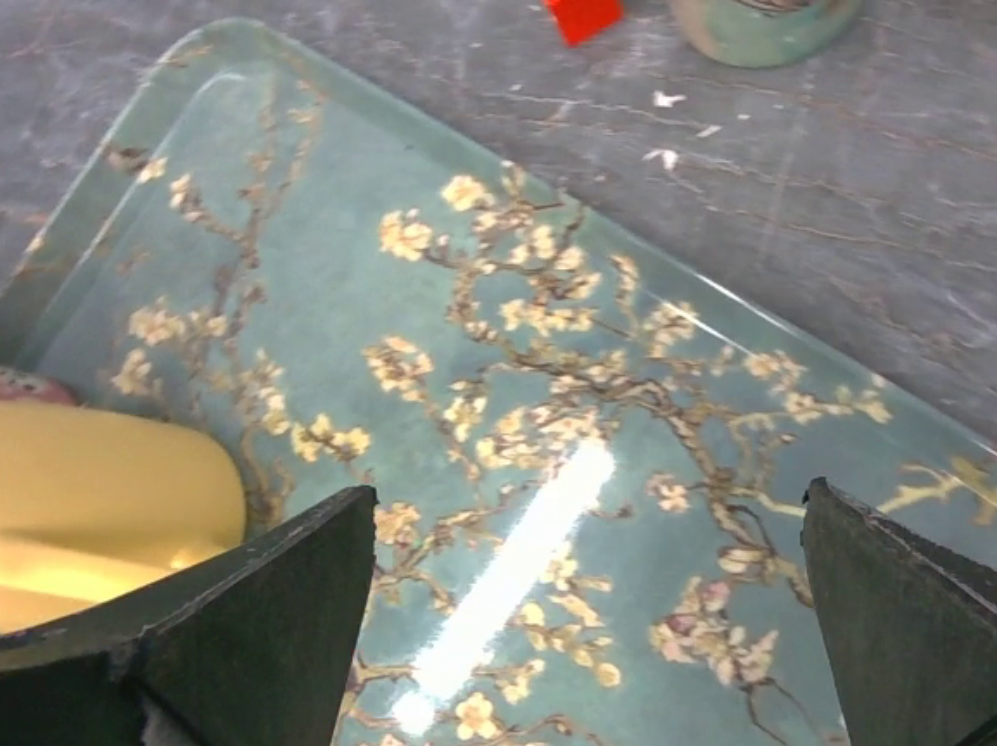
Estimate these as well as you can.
Which half of the frame is the better place to drop a tool that must not touch the mug located at (47,505), right or left? Answer: right
To grab the mug located at (47,505), should the gripper head left or right in the camera's view? Answer: left
For a grab at the centre of this view, which way should the robot correct to get the teal blossom-patterned tray located at (311,285), right or left? Answer: left
